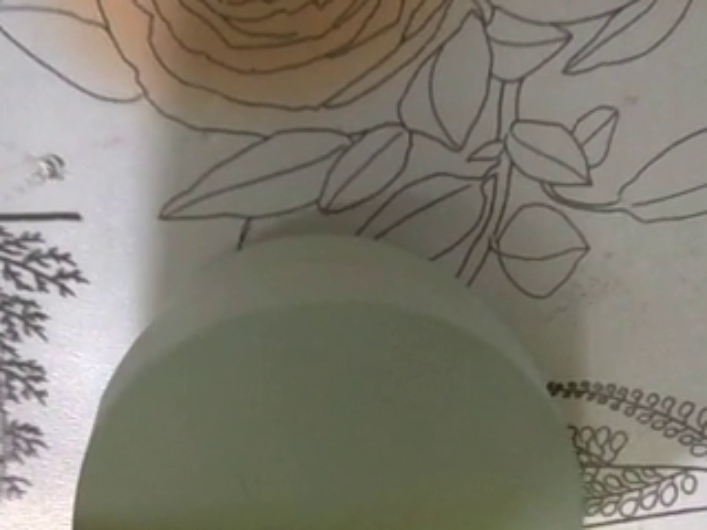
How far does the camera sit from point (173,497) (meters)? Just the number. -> 0.066
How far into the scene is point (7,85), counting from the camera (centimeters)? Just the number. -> 7.9
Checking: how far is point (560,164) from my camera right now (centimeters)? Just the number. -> 8.5
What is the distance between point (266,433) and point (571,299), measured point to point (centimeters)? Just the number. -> 3.8
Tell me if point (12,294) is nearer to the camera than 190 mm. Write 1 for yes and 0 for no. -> 1
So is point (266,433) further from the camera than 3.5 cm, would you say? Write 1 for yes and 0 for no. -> 1
